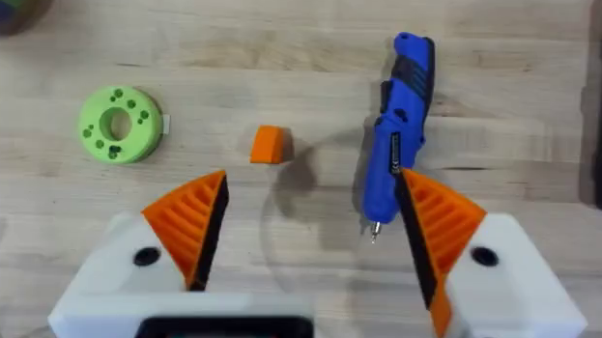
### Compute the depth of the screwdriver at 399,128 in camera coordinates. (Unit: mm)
363 mm.

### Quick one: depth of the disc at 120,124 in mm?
417 mm.

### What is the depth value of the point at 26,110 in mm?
425 mm.

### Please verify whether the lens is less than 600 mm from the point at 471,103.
Yes.

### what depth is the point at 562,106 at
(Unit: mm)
395 mm.

